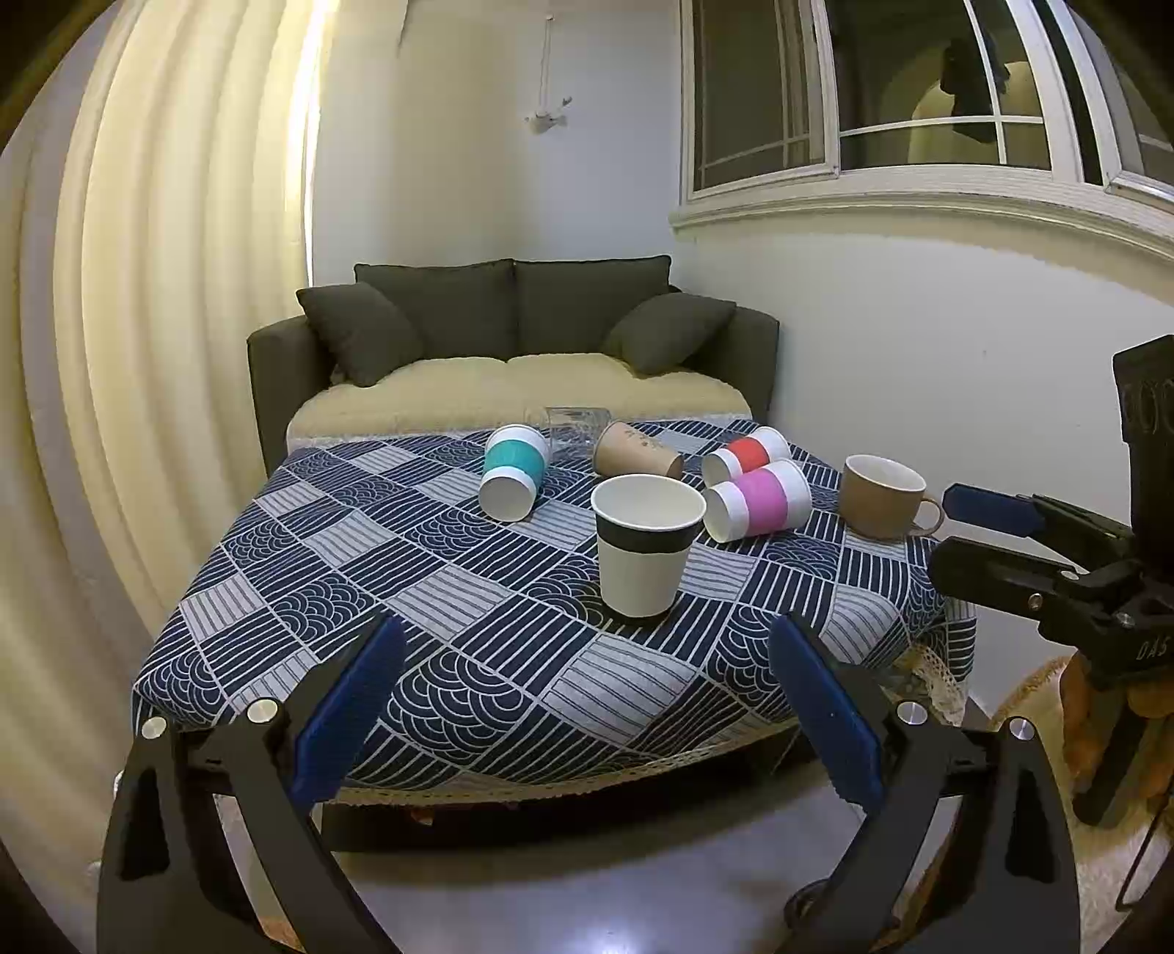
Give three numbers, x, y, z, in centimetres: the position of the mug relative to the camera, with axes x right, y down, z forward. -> (29.3, 0.4, 38.9)
